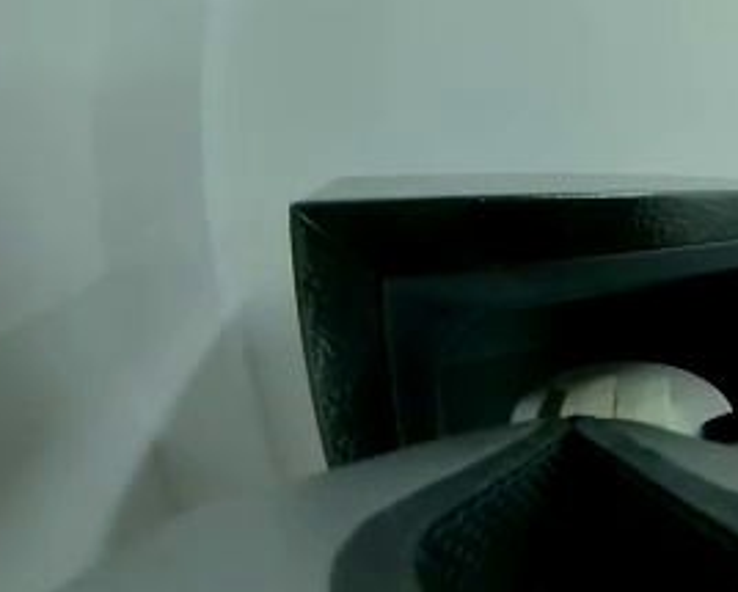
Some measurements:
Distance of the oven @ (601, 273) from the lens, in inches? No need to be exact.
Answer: approximately 5 inches
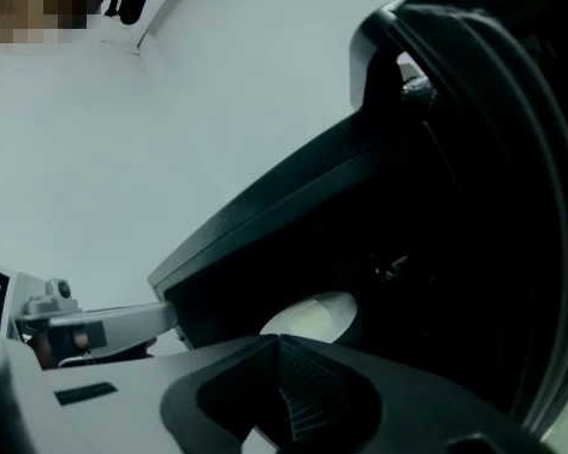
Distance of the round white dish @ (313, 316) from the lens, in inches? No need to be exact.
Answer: approximately 8 inches
